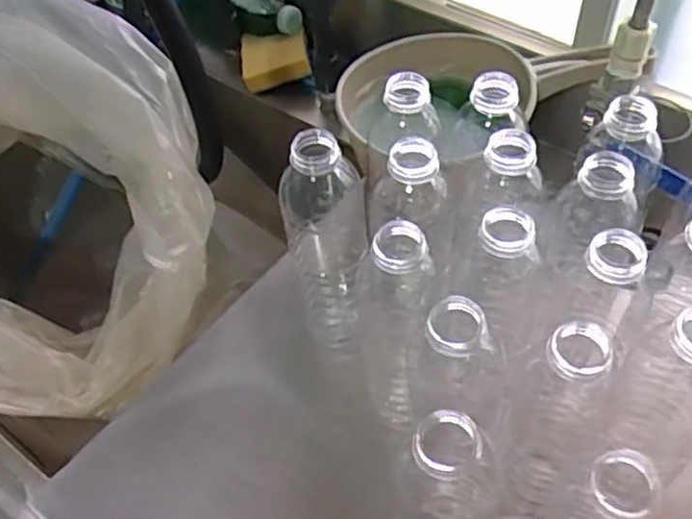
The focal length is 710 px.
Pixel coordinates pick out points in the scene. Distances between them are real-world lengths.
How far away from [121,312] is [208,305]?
106 mm

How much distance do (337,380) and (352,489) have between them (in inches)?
3.98

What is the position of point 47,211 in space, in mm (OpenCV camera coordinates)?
(-407, -65, 985)

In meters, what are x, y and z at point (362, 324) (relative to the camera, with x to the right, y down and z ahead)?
(0.014, 0.052, 0.571)

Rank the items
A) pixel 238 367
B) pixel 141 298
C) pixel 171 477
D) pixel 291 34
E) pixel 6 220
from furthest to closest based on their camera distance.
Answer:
pixel 6 220, pixel 291 34, pixel 141 298, pixel 238 367, pixel 171 477

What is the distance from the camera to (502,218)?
43.4cm

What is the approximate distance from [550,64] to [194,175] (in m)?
0.341

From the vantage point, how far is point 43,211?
3.248 feet

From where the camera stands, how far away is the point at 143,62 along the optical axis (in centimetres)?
71.5

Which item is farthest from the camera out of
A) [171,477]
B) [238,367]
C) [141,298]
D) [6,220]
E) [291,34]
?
[6,220]

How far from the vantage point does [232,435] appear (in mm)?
568

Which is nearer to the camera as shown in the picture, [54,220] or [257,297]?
[257,297]

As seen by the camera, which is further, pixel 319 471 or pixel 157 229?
pixel 157 229

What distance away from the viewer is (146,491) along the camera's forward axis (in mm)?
543

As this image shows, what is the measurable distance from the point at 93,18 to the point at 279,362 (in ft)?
1.323

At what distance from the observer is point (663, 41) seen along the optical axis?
2.277ft

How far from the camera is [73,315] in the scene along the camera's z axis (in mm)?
1004

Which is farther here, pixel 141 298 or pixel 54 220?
pixel 54 220

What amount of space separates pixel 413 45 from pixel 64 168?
0.567 metres

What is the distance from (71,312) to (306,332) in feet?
1.701

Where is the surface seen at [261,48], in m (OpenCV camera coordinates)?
(-0.099, -0.248, 0.838)

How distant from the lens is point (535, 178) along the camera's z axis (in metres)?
0.471

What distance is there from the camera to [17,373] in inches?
24.92
